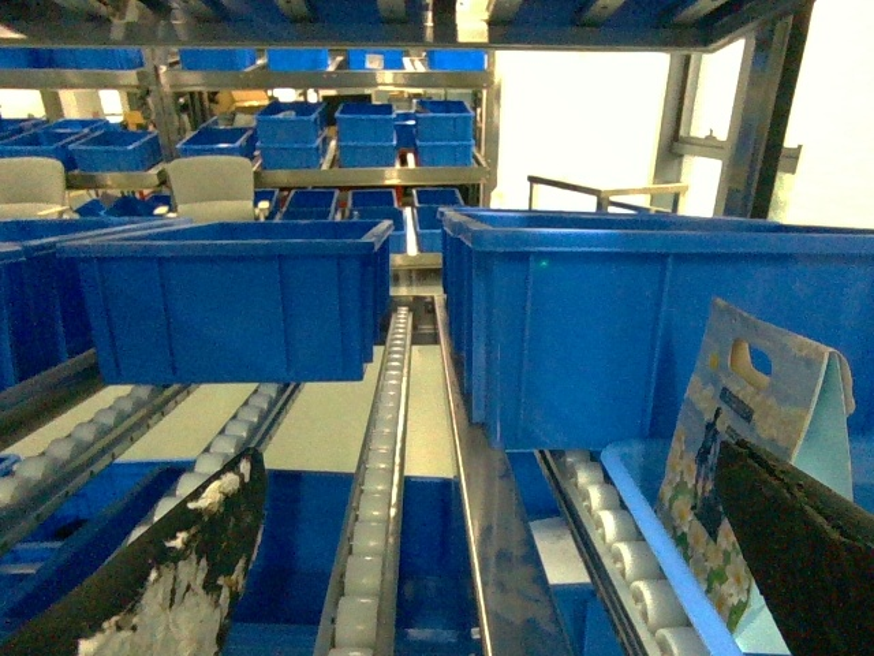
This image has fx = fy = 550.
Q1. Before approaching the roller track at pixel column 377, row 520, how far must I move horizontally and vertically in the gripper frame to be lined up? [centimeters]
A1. Shift 5.9 cm left and 24.2 cm down.

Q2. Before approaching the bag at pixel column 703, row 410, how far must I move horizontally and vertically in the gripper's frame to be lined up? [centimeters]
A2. It's 14.1 cm right and 12.8 cm down in the gripper's frame.

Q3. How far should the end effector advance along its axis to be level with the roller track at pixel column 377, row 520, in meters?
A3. It's 0.200 m.

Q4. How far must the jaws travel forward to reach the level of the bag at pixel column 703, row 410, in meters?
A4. Estimated 0.179 m.

